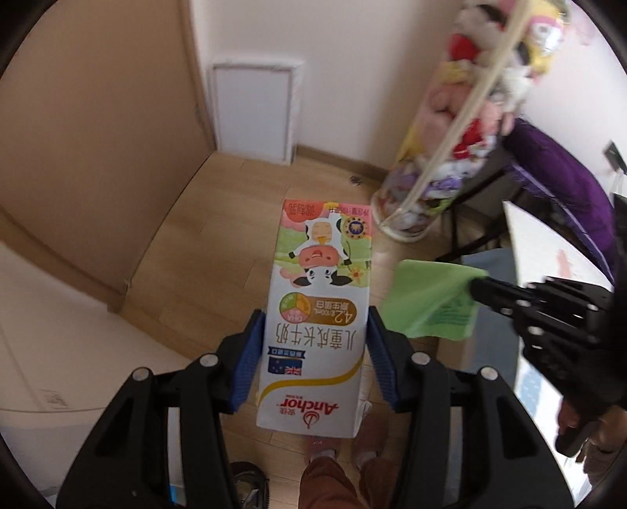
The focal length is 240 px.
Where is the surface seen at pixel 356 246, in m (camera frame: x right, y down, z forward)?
(0.020, -0.003, 0.113)

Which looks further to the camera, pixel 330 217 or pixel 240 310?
pixel 240 310

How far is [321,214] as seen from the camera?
11.8 cm

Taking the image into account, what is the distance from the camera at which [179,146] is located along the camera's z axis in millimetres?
786

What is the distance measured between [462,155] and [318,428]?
0.68 m

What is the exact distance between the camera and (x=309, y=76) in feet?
2.26

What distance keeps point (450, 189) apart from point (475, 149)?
0.18 metres

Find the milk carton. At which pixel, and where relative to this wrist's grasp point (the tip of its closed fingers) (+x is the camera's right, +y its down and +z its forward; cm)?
[316, 313], offset (0.1, -0.8, -2.6)

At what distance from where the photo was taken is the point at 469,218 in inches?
40.26

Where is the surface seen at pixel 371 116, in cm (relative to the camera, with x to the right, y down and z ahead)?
(21.5, -51.9, 78.3)

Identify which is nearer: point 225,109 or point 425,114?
point 425,114

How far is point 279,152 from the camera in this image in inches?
39.26

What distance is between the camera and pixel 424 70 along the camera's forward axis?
54.5cm

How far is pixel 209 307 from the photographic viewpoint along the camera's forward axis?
2.465ft

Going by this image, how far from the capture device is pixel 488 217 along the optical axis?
96.9 centimetres

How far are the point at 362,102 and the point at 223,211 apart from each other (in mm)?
684

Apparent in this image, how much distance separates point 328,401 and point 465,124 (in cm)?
62.1

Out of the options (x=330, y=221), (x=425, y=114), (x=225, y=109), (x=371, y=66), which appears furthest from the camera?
(x=225, y=109)
